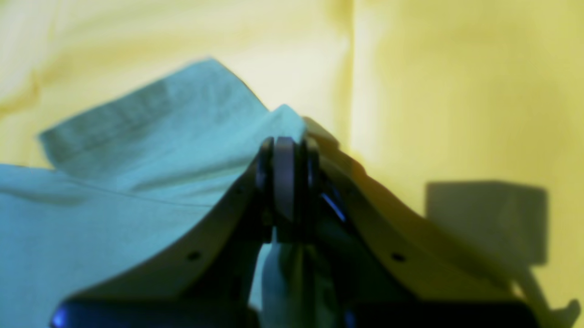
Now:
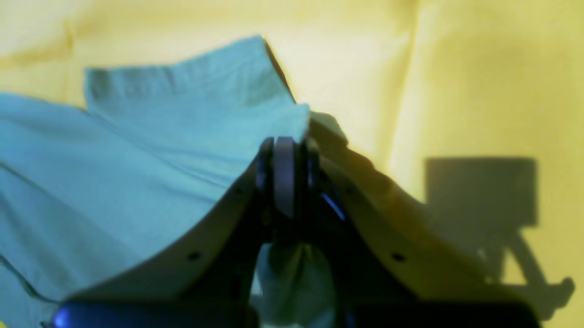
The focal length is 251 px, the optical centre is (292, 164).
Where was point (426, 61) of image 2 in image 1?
[368, 62]
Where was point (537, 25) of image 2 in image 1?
[462, 17]
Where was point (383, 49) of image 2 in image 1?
[327, 56]
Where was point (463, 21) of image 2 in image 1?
[395, 23]
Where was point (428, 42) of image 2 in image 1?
[367, 44]
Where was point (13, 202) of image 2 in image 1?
out of view
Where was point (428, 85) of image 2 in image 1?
[373, 83]
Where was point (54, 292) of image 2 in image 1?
out of view
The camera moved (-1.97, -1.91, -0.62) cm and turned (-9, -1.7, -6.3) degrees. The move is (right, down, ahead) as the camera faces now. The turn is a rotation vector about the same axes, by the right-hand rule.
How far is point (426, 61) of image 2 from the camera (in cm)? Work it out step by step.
Match in image 1: (368, 62)
Lens distortion: small
Without the rotation = (368, 62) rotated by (9, 1.7, 6.3) degrees = (397, 22)
Parallax in y = 22 − 61 = -39 px
Pixels from centre = 22 − 164 = -142 px
Depth = (focal length × move down − pixels from centre × move ahead) / parallax = (251 × (-1.91) − (-142) × (-0.62)) / (-39) = (-479.41 − 88.04) / (-39) = -567.45 / (-39) = 14.6 cm
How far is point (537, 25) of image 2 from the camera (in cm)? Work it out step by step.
Match in image 1: (462, 17)
Lens distortion: small
Without the rotation = (462, 17) rotated by (9, 1.7, 6.3) degrees = (512, -22)
Parallax in y = -22 − 25 = -47 px
Pixels from centre = -22 − 164 = -186 px
Depth = (focal length × move down − pixels from centre × move ahead) / parallax = (251 × (-1.91) − (-186) × (-0.62)) / (-47) = (-479.41 − 115.32) / (-47) = -594.73 / (-47) = 12.7 cm
